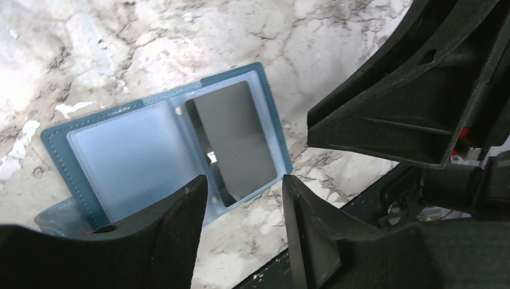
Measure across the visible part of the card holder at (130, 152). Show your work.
Real span ≈ 15.6 cm
Edge pixels: (72, 194), (280, 127)
Apparent span = √((280 − 72)² + (194 − 127)²) = 219 px
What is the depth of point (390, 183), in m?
0.332
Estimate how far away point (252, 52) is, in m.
0.215
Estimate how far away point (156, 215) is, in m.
0.087
